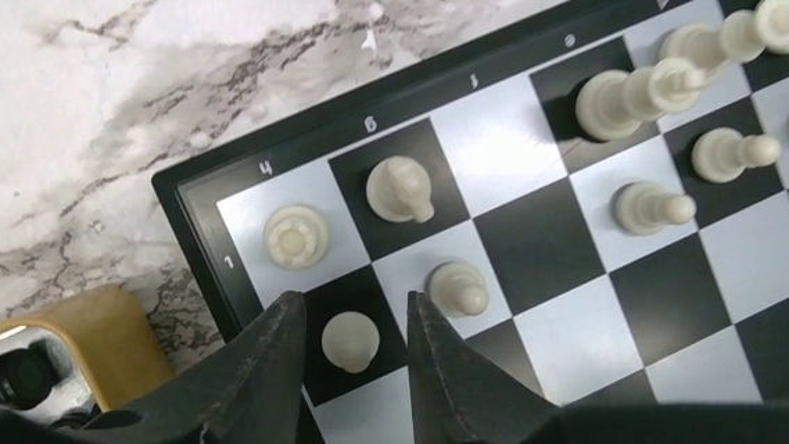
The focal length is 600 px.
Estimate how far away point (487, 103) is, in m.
0.173
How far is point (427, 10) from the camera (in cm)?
18.7
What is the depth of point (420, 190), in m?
0.152
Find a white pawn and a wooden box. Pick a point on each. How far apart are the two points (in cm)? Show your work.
White pawn: pixel (350, 340), depth ≈ 16.8 cm
Wooden box: pixel (103, 321), depth ≈ 15.2 cm
Offset in the image plane ≈ 6.2 cm
Depth offset = 16.8 - 15.2 = 1.6 cm
Total distance = sqrt(offset in the image plane^2 + depth offset^2) = sqrt(6.2^2 + 1.6^2) = 6.4 cm
